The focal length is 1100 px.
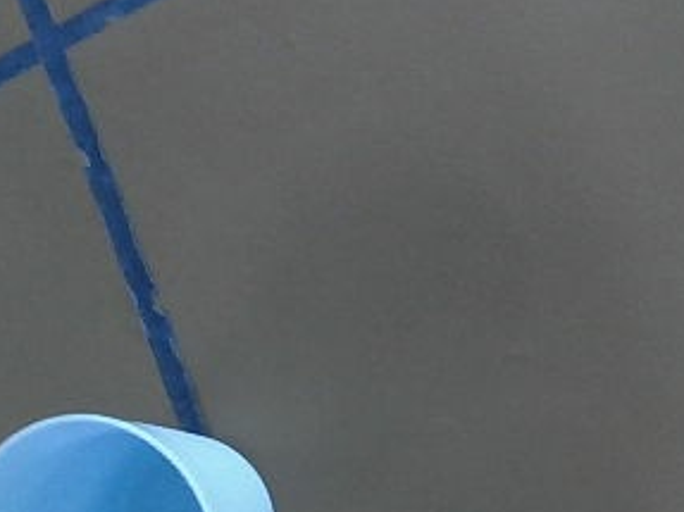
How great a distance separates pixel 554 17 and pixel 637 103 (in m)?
0.04

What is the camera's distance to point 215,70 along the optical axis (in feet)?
1.22

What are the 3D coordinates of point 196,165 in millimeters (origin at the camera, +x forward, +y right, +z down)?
(370, -49, -31)

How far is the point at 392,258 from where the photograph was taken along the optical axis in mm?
353

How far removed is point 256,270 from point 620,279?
113 mm

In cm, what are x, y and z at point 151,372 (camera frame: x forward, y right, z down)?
(36.6, -6.4, 3.9)

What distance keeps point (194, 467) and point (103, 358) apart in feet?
0.32

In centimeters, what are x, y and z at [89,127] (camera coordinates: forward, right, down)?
(38.0, -8.8, -4.5)

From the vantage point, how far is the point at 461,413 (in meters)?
0.34

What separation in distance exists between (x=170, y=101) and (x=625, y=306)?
0.16 m

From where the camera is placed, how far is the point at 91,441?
0.32m

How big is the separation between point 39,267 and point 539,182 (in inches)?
6.74

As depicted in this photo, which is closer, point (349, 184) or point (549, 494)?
point (549, 494)

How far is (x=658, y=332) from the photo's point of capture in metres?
0.33

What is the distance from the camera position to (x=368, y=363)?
35.1 cm

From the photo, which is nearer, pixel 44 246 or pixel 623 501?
pixel 623 501

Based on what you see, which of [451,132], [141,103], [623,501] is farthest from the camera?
[141,103]

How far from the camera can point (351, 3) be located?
36.4 centimetres

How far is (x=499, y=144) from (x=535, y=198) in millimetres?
20

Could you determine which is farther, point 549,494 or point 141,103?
point 141,103

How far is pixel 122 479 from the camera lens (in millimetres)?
349

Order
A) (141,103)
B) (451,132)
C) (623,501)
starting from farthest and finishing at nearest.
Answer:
1. (141,103)
2. (451,132)
3. (623,501)

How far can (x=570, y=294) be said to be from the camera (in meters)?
0.34
